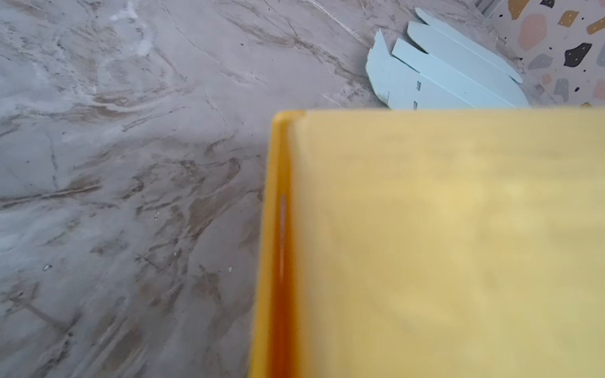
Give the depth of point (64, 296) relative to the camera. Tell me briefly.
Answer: The depth is 18.1 cm.
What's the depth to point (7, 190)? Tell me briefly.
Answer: I'd estimate 19.4 cm.
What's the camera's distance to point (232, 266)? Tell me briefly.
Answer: Looks like 22.7 cm.
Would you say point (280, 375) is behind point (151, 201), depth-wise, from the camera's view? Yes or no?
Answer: no
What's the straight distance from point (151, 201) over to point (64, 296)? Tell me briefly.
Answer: It's about 7.0 cm.
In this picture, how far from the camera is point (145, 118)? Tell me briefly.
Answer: It's about 25.5 cm away.
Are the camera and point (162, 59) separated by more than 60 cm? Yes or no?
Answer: no
